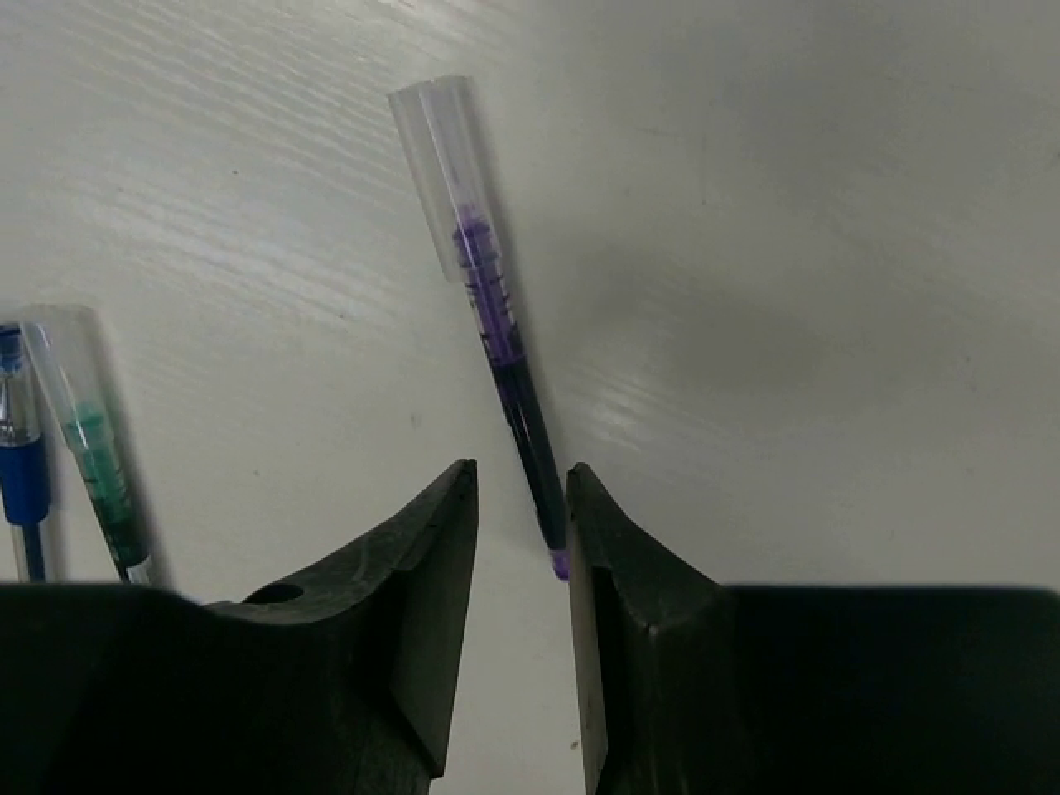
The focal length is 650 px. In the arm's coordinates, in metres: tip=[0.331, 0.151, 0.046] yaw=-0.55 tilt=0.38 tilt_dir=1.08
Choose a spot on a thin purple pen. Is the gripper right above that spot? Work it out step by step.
Thin purple pen: pixel (433, 108)
Where the gripper would land: (525, 420)
Gap right in the image: about -0.018 m
Gap up in the image: about 0.076 m
Image right, in the arm's axes = (cos(yaw), sin(yaw)) = (cos(-0.55), sin(-0.55)) = (0.853, -0.523)
Image up, in the arm's axes = (-sin(yaw), cos(yaw)) = (0.523, 0.853)
Move = gap right * image right + gap up * image up = -0.018 * (0.853, -0.523) + 0.076 * (0.523, 0.853) = (0.024, 0.074) m
Goal = tip + move = (0.331, 0.151) + (0.024, 0.074) = (0.355, 0.225) m
Length of the move = sqrt(0.024^2 + 0.074^2) = 0.078 m
Lined up (within 0.02 m)? 0.078 >= 0.02, so no
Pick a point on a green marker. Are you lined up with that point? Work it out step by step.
Green marker: pixel (57, 338)
Where the gripper would land: (525, 420)
Gap right in the image: about -0.122 m
Gap up in the image: about 0.021 m
Image right, in the arm's axes = (cos(yaw), sin(yaw)) = (cos(-0.55), sin(-0.55)) = (0.853, -0.523)
Image up, in the arm's axes = (-sin(yaw), cos(yaw)) = (0.523, 0.853)
Move = gap right * image right + gap up * image up = -0.122 * (0.853, -0.523) + 0.021 * (0.523, 0.853) = (-0.093, 0.082) m
Goal = tip + move = (0.331, 0.151) + (-0.093, 0.082) = (0.238, 0.233) m
Length of the move = sqrt((-0.093)^2 + 0.082^2) = 0.124 m
Lined up (within 0.02 m)? 0.124 >= 0.02, so no
